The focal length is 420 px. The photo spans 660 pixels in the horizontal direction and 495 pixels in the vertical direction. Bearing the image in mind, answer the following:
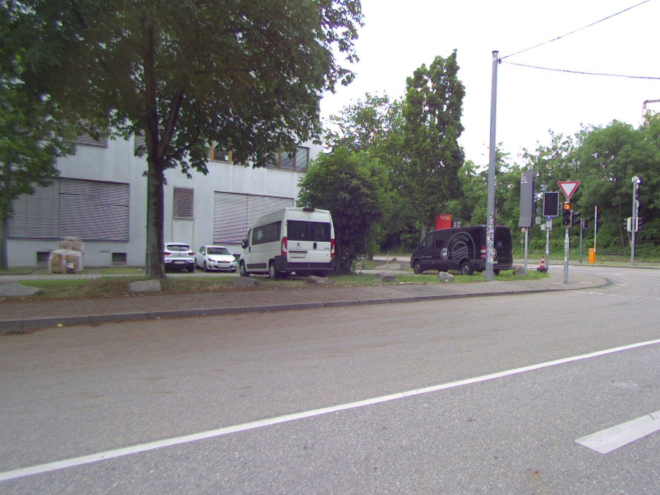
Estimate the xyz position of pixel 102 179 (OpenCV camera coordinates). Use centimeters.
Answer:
(-1353, -389, 2615)

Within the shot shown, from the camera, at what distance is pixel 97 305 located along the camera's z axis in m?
9.27

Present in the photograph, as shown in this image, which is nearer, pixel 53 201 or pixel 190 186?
pixel 53 201

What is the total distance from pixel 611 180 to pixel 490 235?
34947 mm

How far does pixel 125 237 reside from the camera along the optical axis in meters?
26.7

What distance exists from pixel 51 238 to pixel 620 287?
28.3m

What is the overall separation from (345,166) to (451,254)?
263 inches

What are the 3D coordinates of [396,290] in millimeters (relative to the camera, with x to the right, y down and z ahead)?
(1971, 1231, 12288)

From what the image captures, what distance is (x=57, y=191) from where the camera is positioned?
988 inches

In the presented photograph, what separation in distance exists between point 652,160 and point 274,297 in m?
42.5

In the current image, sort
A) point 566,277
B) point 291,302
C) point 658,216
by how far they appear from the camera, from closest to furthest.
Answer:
point 291,302, point 566,277, point 658,216

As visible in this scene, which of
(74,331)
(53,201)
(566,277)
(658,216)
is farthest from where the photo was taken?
(658,216)

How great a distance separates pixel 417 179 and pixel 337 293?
57.8ft

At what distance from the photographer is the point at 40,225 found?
24.7 metres

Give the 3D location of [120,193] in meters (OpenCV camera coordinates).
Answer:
(-12.73, -3.13, 26.53)

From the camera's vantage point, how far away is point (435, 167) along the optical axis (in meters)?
26.2

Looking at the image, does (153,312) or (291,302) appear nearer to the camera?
(153,312)

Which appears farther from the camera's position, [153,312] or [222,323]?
[153,312]

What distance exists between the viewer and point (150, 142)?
1267 cm

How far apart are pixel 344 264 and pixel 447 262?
529 centimetres

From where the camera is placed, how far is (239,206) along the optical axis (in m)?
29.9

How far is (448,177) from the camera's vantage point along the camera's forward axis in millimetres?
28680

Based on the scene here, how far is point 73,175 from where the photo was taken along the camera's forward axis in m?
25.3
